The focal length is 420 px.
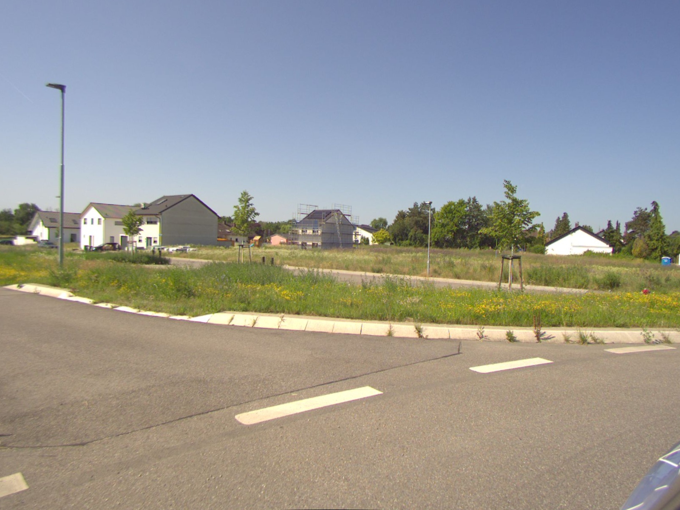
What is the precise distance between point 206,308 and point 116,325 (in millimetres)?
1825

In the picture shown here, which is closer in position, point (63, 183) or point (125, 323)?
point (125, 323)

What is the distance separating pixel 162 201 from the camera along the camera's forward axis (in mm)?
66511

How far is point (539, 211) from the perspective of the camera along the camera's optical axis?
15.5m

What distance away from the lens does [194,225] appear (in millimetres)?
66320

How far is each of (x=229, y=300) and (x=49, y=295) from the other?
5.84 metres

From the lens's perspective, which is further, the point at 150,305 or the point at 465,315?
the point at 150,305

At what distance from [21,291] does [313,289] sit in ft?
30.1

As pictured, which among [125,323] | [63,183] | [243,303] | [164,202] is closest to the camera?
[125,323]

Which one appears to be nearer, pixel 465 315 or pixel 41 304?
pixel 465 315

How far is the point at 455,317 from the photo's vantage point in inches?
311

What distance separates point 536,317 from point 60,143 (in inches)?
620

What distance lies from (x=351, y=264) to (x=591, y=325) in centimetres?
2597

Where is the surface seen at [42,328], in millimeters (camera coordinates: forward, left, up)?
(6983, 4969, -1186)

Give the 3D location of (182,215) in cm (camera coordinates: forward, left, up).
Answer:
(6467, 2431, 593)

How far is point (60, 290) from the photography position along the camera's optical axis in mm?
11653

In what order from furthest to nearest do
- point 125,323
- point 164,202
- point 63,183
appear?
point 164,202 → point 63,183 → point 125,323

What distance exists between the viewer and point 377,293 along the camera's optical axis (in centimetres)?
947

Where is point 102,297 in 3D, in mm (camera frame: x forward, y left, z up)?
(10348, 5874, -1014)

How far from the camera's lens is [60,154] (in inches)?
572

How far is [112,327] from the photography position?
23.7ft

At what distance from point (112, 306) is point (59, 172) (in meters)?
7.88

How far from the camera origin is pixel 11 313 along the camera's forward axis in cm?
844
